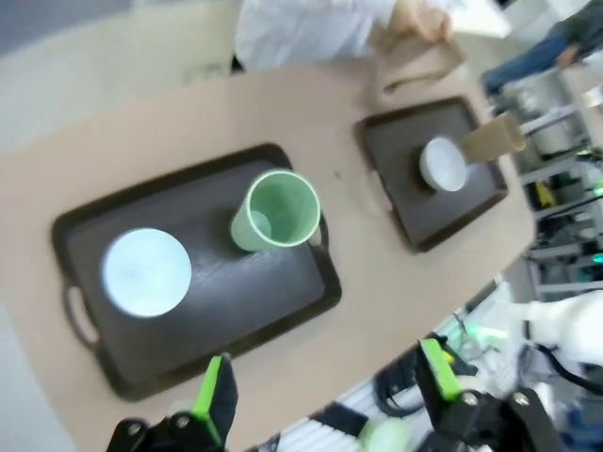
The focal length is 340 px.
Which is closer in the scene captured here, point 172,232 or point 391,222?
point 172,232

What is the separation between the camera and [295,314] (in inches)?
21.74

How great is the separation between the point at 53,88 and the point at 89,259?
112.3cm

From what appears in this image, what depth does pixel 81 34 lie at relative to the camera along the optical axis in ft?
3.632

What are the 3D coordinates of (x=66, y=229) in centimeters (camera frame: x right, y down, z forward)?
(-32.8, -0.6, 41.3)

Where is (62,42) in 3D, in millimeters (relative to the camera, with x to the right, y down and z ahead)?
(-1008, -824, 1064)

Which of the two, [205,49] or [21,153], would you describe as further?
[205,49]

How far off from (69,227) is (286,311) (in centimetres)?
36.6

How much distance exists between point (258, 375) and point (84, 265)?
0.322 meters

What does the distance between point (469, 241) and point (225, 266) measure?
0.575 meters

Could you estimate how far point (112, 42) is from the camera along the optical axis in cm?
117.7

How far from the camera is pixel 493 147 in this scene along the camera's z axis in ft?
2.135

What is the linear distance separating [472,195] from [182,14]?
1479mm

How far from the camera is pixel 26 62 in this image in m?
0.988

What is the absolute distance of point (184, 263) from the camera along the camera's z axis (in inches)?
17.14

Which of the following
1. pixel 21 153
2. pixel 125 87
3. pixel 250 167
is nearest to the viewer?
pixel 21 153

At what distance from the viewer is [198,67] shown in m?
1.345

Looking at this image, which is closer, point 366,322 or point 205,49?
point 366,322

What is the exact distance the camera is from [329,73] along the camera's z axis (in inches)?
26.85

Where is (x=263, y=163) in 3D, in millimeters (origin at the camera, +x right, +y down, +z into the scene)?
(-56, -120, 574)

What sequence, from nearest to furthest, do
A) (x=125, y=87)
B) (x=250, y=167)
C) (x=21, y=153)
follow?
(x=21, y=153) < (x=250, y=167) < (x=125, y=87)

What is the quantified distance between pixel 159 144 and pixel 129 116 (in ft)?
0.233

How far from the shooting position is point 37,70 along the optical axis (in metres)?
1.015
